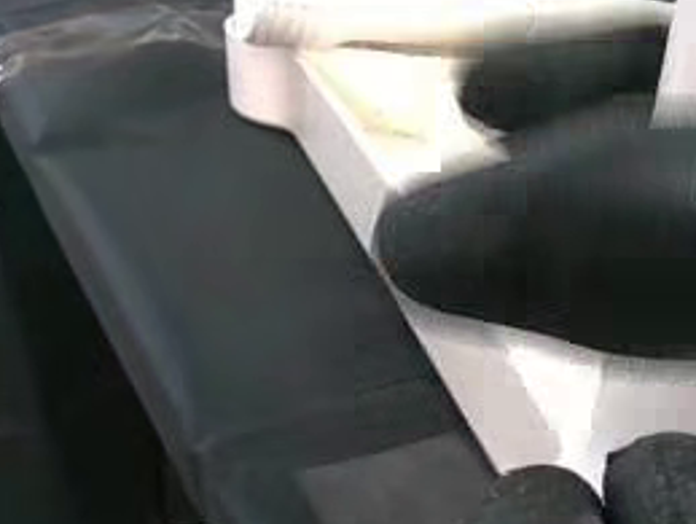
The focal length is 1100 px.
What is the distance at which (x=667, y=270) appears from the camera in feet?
0.373

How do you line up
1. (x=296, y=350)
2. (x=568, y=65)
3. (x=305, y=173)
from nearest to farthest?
(x=568, y=65) < (x=296, y=350) < (x=305, y=173)

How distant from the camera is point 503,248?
0.123 metres

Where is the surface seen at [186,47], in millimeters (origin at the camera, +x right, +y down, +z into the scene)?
(-69, -95, 519)

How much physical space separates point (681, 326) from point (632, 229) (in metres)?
0.012

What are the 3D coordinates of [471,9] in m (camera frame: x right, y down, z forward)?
(0.052, -0.103, 0.455)

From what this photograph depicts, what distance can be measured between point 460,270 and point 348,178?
0.265m

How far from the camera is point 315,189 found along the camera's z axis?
420 mm

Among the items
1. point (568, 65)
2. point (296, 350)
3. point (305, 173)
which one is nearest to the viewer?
point (568, 65)

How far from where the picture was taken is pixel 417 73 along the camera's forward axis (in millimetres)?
443

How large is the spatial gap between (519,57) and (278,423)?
5.37 inches

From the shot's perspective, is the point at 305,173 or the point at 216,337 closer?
the point at 216,337

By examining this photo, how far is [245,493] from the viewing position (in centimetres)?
27.2

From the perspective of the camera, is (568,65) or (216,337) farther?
(216,337)

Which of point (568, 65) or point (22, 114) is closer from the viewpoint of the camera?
point (568, 65)

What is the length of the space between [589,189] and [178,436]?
202 mm

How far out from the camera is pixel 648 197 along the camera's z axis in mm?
115

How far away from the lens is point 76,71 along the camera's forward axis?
0.497 meters

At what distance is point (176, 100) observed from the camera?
0.481 meters

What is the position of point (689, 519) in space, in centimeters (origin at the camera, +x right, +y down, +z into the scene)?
(2.4, 1.8, 7.3)

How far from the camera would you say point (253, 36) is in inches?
17.90

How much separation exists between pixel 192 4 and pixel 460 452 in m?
0.358

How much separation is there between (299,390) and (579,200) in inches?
7.81
